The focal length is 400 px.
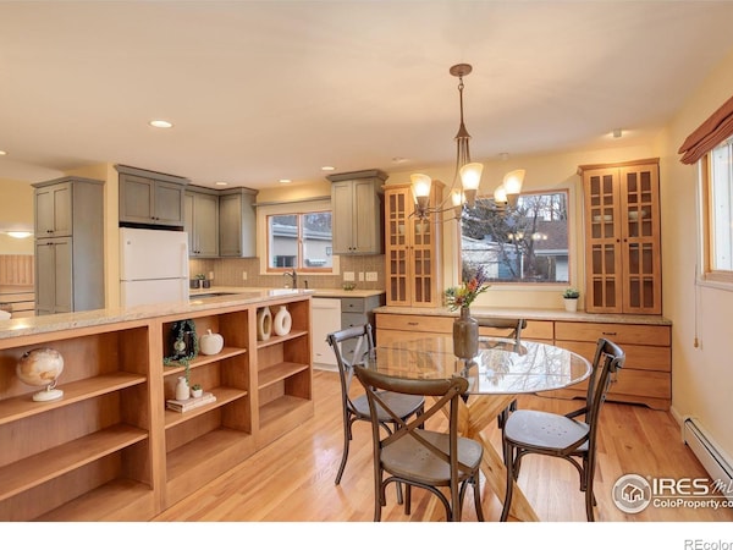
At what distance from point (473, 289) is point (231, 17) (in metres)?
1.75

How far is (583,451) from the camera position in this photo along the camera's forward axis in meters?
1.78

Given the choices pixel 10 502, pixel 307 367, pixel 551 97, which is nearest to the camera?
pixel 10 502

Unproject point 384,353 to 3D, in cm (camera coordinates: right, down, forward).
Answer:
(12, 52, 264)

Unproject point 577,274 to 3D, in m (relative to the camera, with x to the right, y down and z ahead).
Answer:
(2.13, -0.01, 4.05)

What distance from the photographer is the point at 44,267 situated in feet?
13.9

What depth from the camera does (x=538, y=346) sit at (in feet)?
8.66

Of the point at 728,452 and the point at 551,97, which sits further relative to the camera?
the point at 551,97

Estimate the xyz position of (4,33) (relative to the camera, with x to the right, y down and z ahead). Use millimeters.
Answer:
(-1683, -1121, 1896)

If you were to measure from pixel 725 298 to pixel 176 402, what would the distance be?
10.3ft

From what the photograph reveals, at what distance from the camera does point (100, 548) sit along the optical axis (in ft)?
2.06

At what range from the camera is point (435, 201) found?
4.40m

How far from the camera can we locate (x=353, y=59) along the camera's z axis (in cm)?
217

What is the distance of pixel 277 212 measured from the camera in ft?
18.6

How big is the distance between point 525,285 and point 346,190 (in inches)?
90.0

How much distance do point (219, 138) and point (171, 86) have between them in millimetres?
1016

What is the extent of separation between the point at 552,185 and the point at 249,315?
10.7 ft

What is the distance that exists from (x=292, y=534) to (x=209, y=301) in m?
2.14

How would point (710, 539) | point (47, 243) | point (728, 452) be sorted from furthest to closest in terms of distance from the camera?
point (47, 243), point (728, 452), point (710, 539)

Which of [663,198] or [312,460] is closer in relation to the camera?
[312,460]

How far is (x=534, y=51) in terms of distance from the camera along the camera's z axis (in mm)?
2089

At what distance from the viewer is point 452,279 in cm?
458

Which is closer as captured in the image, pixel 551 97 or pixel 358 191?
pixel 551 97
